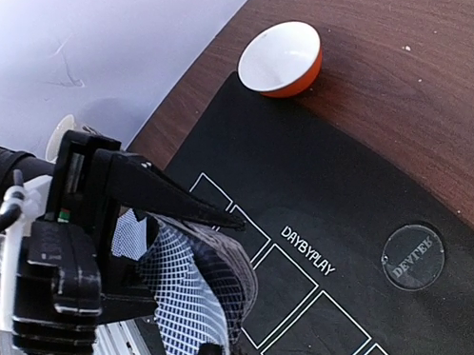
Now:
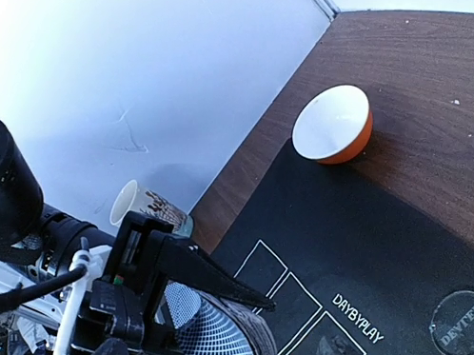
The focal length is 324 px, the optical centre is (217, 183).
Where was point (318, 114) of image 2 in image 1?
[266, 48]
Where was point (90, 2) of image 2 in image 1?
out of view
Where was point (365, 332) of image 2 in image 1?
[316, 264]
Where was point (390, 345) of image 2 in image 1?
[342, 276]
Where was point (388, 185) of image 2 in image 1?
[336, 120]
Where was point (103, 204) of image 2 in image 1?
[38, 142]
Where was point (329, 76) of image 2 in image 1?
[277, 14]
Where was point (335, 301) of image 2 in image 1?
[284, 233]
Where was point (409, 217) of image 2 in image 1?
[358, 152]
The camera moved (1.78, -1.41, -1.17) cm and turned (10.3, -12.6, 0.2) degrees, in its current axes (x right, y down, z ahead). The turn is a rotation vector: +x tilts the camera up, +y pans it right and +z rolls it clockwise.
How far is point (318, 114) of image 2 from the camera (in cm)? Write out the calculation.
Match in image 1: (266, 48)
Lens distortion: too large to triangulate
Estimated depth ≈ 43.6 cm
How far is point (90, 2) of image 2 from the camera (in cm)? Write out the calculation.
Match in image 1: out of view, so can't triangulate
Estimated depth ≈ 49.3 cm
